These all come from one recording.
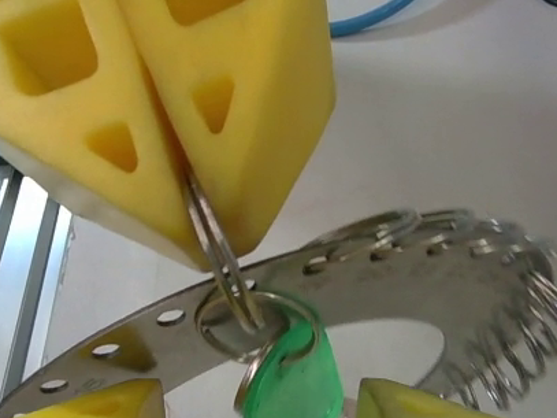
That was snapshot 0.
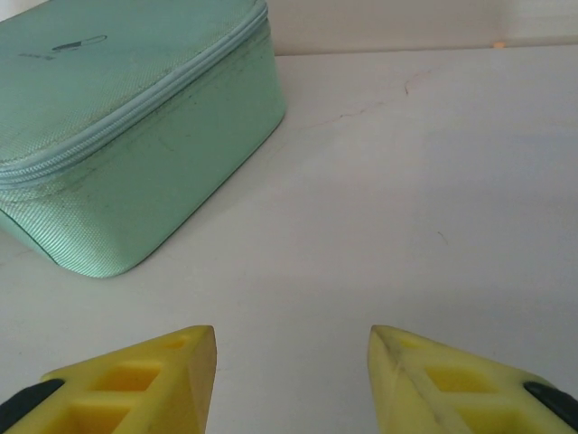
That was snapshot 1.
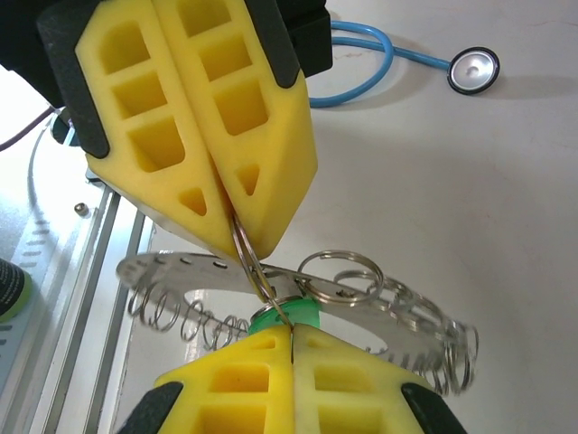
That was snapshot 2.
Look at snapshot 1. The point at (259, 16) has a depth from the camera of 242 mm.
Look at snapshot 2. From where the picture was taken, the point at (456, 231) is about 274 mm away.
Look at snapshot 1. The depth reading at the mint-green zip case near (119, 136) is 180 mm.
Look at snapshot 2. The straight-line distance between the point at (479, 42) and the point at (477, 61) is 66 mm.
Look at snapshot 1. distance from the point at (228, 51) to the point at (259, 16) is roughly 41 mm
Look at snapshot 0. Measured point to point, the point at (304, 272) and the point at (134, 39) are 46 mm apart.
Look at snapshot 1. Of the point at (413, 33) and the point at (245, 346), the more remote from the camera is the point at (413, 33).
